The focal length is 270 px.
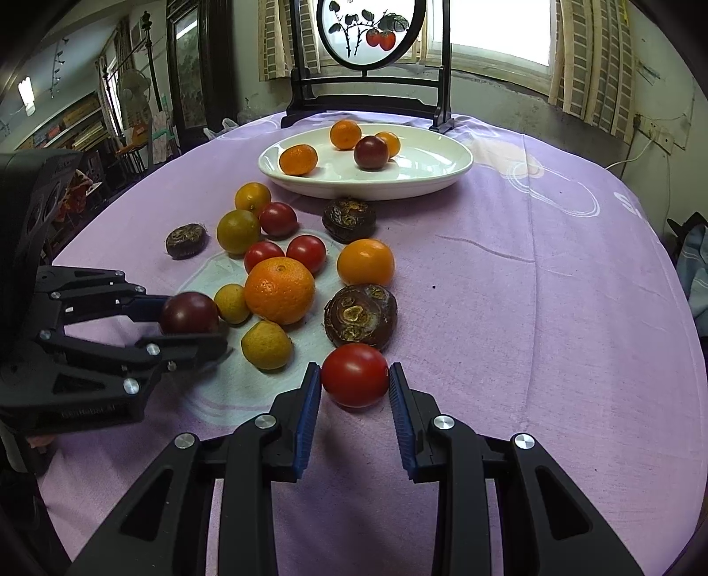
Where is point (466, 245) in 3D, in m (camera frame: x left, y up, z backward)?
(-0.092, 0.046, -0.210)

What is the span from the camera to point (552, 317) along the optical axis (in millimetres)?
158

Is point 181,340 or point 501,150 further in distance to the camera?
point 501,150

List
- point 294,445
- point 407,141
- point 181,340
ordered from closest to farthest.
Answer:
point 294,445, point 181,340, point 407,141

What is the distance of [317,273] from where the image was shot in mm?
196

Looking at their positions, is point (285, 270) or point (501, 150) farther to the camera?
point (501, 150)

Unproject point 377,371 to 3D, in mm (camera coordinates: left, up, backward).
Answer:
(-9, -30, -114)

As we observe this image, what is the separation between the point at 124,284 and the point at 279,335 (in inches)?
4.45

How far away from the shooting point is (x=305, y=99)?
517 mm

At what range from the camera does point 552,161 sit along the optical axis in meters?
0.34

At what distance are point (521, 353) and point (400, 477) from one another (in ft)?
0.33

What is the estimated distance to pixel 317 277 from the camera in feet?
0.64

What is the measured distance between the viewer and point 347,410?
13.0 cm

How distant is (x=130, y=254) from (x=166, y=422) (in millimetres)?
228

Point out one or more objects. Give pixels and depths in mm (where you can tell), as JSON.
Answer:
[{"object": "red tomato", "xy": [355, 375], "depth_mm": 112}, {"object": "painted round screen", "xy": [369, 33]}, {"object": "curtained window", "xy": [500, 31]}]

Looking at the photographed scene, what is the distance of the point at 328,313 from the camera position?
153mm

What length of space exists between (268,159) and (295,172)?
0.06 metres

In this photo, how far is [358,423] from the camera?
12.5 cm
